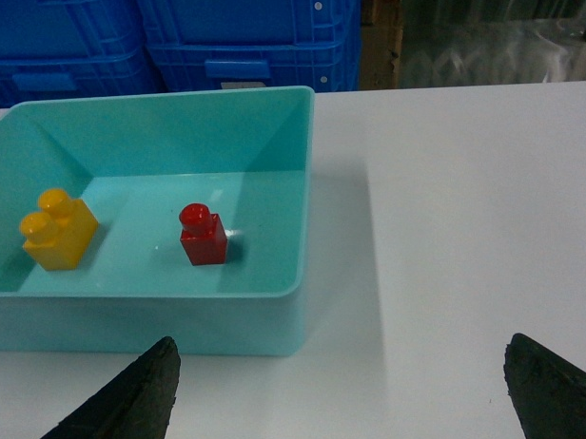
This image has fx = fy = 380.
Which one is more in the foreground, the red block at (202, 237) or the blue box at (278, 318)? blue box
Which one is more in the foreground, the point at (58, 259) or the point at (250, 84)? point at (58, 259)
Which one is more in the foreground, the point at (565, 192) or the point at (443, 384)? point at (443, 384)
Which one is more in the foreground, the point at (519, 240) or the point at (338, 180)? point at (519, 240)
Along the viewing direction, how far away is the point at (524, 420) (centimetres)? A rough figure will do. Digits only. 9
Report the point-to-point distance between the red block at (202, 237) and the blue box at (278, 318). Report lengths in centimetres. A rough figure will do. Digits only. 13
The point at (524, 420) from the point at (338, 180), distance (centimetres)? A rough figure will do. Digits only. 34
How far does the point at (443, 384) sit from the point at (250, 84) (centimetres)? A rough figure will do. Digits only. 53
